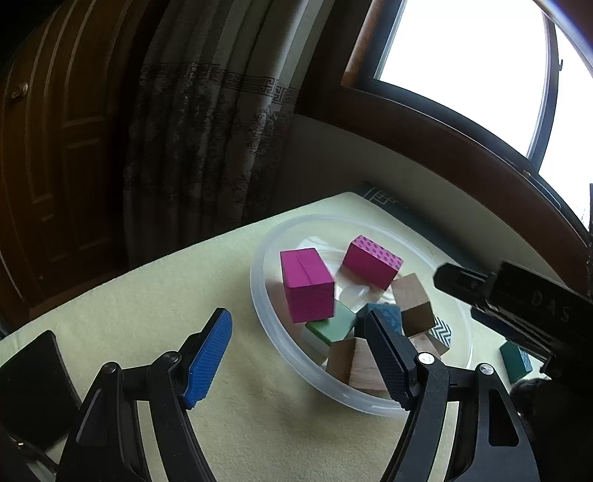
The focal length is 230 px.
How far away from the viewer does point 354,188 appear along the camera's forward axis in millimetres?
456

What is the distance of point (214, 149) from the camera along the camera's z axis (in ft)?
1.840

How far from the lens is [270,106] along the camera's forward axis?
0.466 meters

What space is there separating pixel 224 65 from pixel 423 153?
21.04 inches

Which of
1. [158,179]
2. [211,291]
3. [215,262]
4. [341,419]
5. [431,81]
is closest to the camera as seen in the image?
[341,419]

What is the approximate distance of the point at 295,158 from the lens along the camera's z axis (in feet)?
1.997

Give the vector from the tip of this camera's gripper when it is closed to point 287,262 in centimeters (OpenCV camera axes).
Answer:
(-0.6, -2.7, 2.9)

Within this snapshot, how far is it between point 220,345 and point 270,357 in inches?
2.39

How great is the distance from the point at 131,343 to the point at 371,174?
21.25 inches

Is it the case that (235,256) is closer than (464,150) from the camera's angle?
Yes

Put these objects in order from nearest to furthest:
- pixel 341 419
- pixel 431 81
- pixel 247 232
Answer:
pixel 341 419 → pixel 247 232 → pixel 431 81

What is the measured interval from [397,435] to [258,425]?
10.0cm

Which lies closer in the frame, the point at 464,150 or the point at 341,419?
the point at 341,419

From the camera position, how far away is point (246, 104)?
470 millimetres

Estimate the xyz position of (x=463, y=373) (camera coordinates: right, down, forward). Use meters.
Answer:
(0.066, 0.048, 0.062)

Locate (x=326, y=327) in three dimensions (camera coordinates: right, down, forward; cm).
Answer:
(2.0, 5.3, 14.9)

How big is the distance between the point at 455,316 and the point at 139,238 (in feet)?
3.104

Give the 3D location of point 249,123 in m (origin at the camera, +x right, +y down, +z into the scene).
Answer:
(-0.117, -0.310, 0.483)

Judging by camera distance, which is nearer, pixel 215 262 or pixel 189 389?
pixel 189 389

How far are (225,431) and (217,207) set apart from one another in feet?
2.076

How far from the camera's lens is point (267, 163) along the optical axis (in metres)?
0.589

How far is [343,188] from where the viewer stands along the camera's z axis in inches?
21.84

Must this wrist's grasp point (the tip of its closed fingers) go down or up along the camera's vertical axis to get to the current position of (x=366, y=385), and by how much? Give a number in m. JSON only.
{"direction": "down", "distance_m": 0.039}

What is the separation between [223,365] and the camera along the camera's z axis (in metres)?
0.130

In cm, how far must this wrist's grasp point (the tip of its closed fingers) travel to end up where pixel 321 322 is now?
3.1

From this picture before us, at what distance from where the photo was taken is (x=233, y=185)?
57.6 centimetres

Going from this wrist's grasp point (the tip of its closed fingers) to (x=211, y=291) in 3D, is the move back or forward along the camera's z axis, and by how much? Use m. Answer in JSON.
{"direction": "forward", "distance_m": 0.042}
